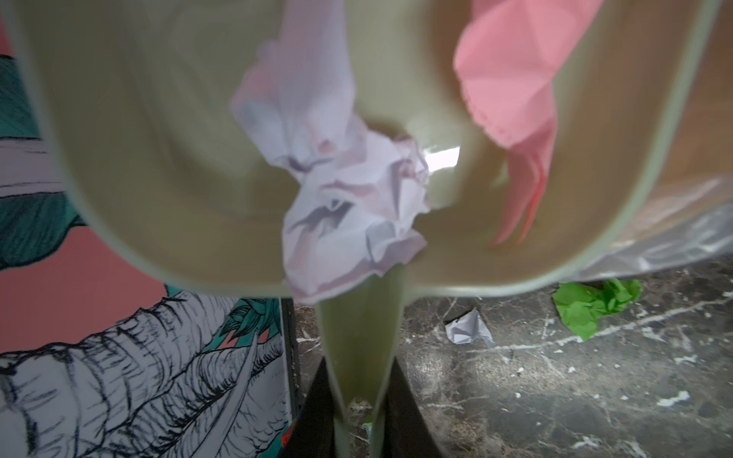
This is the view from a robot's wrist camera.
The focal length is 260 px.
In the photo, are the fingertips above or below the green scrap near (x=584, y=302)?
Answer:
below
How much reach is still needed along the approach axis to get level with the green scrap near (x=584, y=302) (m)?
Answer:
about 0.16m
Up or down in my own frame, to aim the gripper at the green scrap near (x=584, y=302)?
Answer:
down
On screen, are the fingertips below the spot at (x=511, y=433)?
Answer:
no
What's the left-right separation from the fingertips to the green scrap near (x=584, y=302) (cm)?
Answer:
27cm to the right
